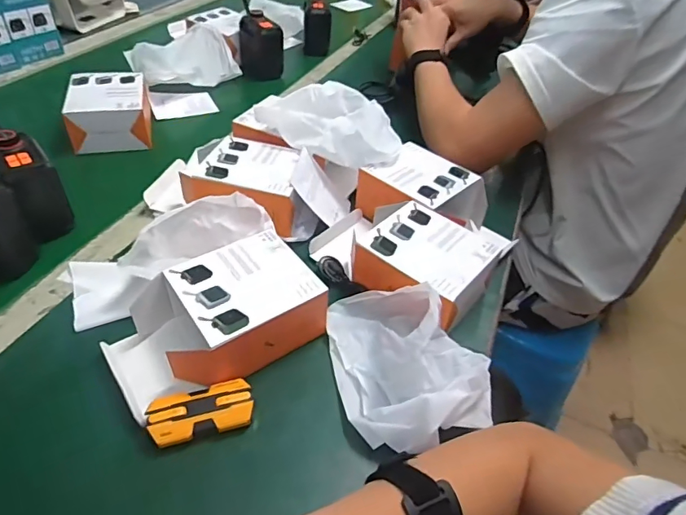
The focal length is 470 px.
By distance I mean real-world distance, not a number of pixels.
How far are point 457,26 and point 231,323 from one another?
2.402ft

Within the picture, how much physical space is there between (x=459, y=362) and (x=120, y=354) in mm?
296

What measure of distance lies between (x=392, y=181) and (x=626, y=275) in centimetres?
48.0

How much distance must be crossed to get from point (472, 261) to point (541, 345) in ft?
1.771

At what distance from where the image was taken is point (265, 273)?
413 millimetres

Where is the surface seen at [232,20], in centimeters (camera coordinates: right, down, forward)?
(-21.5, -46.1, 91.4)

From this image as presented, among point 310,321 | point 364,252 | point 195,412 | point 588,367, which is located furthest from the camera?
point 588,367

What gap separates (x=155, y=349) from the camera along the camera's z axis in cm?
42.2

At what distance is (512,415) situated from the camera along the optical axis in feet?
2.955

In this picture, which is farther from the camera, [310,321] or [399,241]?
[399,241]

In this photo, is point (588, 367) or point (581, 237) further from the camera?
point (588, 367)

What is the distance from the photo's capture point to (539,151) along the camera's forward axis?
0.752m

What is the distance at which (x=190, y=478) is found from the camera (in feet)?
1.131

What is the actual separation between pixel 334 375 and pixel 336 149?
0.268 meters

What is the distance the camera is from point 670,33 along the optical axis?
55.4 centimetres

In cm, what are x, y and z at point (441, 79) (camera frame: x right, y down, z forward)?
(15.1, -27.3, 71.9)

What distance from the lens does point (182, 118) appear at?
2.477ft

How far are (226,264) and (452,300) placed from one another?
20.1 centimetres

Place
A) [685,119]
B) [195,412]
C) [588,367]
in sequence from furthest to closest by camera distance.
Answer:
1. [588,367]
2. [685,119]
3. [195,412]

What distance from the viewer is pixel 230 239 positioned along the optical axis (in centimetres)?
45.3

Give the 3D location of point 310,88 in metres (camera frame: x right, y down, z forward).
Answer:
(-0.039, -0.201, 0.558)

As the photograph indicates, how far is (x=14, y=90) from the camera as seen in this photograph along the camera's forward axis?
810 mm

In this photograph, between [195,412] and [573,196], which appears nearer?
[195,412]
